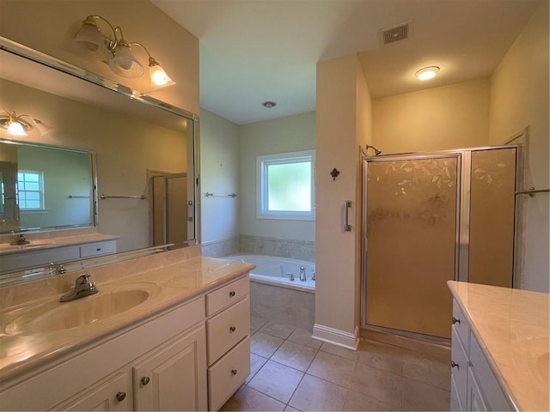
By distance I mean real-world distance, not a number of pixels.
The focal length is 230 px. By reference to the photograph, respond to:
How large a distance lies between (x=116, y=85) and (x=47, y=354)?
1.29 m

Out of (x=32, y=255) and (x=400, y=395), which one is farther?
(x=400, y=395)

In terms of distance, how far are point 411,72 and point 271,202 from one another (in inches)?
90.9

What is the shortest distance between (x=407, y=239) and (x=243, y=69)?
2165mm

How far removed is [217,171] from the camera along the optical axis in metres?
3.29

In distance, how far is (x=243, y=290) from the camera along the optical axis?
1.49m

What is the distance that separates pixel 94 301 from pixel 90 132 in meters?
0.87

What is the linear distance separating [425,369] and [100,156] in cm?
264

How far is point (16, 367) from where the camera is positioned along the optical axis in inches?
23.7

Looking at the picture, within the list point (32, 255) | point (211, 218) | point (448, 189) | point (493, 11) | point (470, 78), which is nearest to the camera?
point (32, 255)

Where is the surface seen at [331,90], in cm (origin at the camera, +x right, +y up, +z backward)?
(48, 99, -200)

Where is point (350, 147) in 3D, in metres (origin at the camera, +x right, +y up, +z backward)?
(0.62, 0.49, -1.93)

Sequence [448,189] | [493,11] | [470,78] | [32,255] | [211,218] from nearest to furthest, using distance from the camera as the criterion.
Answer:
[32,255] < [493,11] < [448,189] < [470,78] < [211,218]

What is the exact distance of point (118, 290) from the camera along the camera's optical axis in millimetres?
1134

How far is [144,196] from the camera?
58.9 inches

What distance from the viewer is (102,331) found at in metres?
0.77

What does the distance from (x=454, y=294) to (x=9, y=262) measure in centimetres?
194

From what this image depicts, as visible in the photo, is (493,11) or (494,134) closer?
(493,11)

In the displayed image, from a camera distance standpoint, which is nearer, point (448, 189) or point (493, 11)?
point (493, 11)

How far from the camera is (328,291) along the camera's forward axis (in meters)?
2.07

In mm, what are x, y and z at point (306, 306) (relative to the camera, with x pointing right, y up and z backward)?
(314, -1012, -2328)

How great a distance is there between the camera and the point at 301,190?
3418 millimetres

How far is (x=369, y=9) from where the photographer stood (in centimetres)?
148
